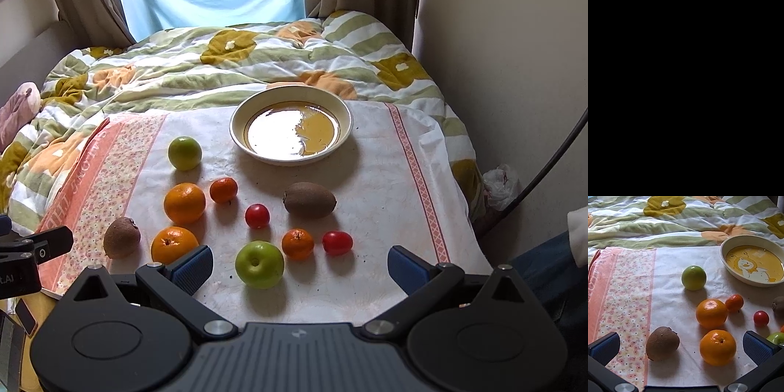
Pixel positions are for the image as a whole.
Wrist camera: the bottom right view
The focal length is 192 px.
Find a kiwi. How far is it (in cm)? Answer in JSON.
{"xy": [662, 343], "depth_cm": 30.4}
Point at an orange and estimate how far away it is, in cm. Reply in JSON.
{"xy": [718, 346], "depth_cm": 28.6}
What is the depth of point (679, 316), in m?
0.38
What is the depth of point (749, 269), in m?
0.46
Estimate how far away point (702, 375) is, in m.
0.30
